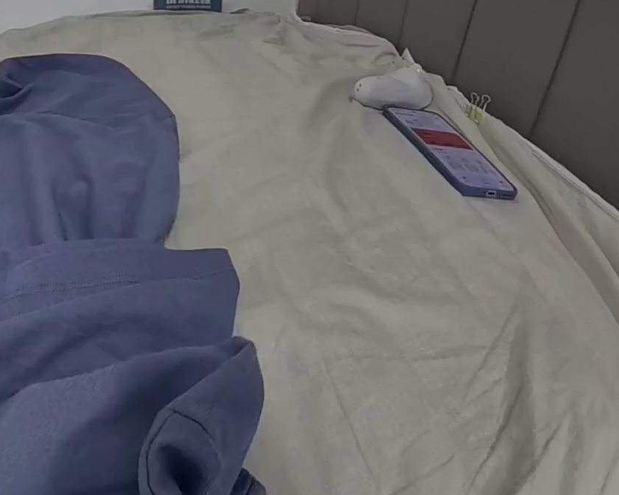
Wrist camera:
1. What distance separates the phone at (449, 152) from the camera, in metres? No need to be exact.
About 0.43 metres.
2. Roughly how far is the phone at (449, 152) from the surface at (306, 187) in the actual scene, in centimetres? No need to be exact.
About 19 centimetres.
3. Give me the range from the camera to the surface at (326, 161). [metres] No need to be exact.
About 0.35 metres.
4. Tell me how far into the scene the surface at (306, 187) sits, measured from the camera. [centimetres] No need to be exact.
About 32 centimetres.
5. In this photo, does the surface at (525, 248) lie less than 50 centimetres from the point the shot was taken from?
Yes.
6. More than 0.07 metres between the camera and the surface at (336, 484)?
Yes.
